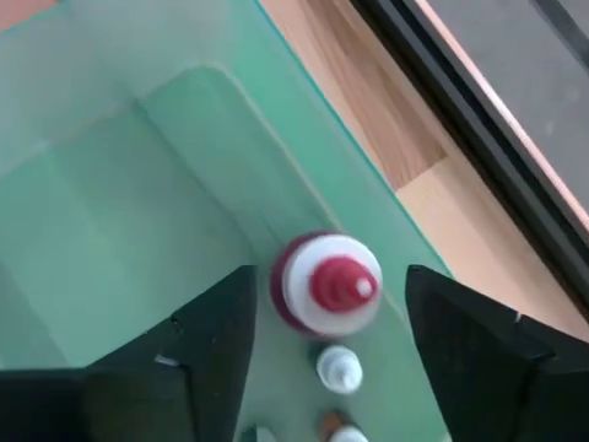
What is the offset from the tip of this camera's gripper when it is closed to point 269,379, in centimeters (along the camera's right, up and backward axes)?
(-2.5, -5.9, -8.7)

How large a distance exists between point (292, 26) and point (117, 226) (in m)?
0.144

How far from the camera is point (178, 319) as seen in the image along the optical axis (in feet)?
0.243

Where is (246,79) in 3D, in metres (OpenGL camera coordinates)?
(-0.026, 0.076, -0.216)

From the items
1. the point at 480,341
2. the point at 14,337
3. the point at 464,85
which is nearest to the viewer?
the point at 480,341

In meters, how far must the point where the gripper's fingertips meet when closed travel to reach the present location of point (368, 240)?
0.106

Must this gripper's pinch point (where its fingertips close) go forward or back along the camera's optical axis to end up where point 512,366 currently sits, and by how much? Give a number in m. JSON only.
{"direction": "back", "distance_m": 0.044}

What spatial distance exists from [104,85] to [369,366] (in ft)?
0.650

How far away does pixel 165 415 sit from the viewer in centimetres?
5.0

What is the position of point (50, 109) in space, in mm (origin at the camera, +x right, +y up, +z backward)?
(-123, 56, -203)

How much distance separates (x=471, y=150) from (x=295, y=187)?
10.1 centimetres

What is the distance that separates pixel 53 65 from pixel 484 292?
0.256m

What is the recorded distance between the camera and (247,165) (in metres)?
0.209

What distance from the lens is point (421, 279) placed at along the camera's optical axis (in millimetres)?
102

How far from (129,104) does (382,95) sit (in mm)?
136

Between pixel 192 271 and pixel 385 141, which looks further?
pixel 385 141

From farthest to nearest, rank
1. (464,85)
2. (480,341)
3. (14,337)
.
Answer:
(464,85), (14,337), (480,341)

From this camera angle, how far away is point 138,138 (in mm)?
205

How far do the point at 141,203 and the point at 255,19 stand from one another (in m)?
0.119

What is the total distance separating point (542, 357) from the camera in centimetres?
6.1

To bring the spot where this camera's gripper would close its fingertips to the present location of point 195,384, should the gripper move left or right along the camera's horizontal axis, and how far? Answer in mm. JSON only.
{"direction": "left", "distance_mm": 28}

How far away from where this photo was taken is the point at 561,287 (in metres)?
0.219

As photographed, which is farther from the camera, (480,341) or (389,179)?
(389,179)

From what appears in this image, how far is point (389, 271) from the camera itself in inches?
8.26

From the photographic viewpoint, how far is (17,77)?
0.667 ft

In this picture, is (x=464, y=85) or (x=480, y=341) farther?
(x=464, y=85)

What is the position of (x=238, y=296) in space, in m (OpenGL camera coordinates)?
(-0.012, -0.016, -0.084)
